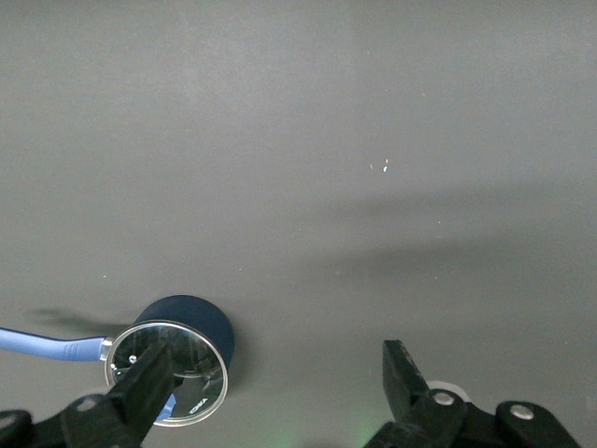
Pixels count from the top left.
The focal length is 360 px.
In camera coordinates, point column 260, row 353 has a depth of 23 inches.
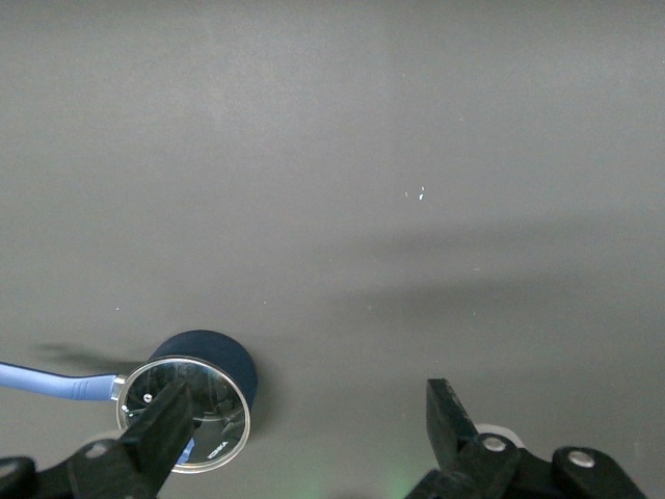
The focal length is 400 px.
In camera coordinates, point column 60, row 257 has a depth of 21 inches.
